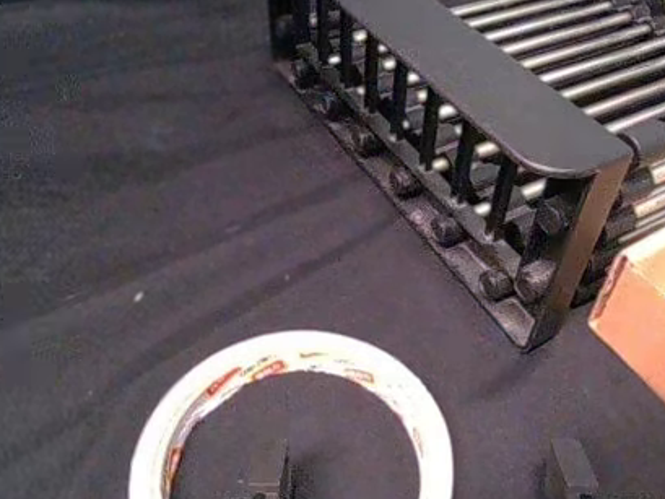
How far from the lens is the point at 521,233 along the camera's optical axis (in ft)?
0.79

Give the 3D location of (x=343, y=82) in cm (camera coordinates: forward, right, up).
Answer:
(30.9, 0.6, 8.0)

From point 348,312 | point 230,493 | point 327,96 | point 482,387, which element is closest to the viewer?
point 230,493

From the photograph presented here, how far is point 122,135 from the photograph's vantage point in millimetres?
314

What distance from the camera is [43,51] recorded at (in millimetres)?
368

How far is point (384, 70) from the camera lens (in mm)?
328

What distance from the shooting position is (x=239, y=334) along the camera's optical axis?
0.23 metres

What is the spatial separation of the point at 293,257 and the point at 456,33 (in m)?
0.10

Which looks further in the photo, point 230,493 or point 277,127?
point 277,127

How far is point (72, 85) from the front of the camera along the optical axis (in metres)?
0.34

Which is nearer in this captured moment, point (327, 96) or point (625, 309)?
point (625, 309)

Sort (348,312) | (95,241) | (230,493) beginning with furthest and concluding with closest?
(95,241), (348,312), (230,493)

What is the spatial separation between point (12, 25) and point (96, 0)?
0.168 ft

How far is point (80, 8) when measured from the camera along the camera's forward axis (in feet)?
1.33

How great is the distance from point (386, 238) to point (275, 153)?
7.4 cm

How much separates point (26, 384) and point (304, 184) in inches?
5.27

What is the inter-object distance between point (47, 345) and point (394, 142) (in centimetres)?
15.5

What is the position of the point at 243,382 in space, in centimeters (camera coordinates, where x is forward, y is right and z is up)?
(21.6, -2.9, -4.4)

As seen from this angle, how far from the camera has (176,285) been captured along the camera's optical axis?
248 millimetres

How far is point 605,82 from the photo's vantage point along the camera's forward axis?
32.3 centimetres

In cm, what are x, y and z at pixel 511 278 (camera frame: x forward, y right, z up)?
(22.5, 6.4, -1.0)

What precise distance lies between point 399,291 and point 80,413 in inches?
4.57

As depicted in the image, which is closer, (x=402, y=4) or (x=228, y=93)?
(x=402, y=4)
